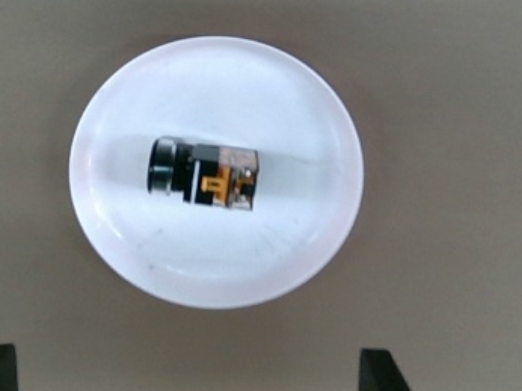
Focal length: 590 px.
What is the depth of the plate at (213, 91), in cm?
37.4
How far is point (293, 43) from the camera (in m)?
0.359
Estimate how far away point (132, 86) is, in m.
0.362
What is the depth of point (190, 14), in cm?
35.3
